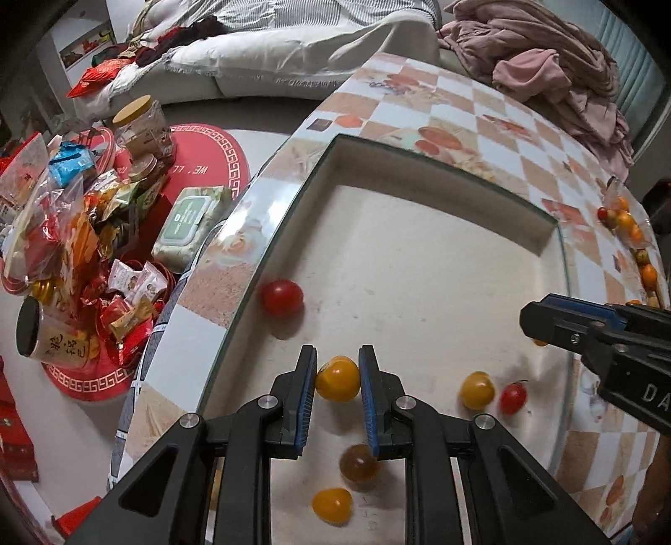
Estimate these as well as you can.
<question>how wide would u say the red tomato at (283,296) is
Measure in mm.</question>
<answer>24 mm</answer>
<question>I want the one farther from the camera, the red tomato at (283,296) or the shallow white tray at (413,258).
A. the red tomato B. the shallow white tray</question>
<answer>B</answer>
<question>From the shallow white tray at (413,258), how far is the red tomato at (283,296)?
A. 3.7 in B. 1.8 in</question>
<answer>A</answer>
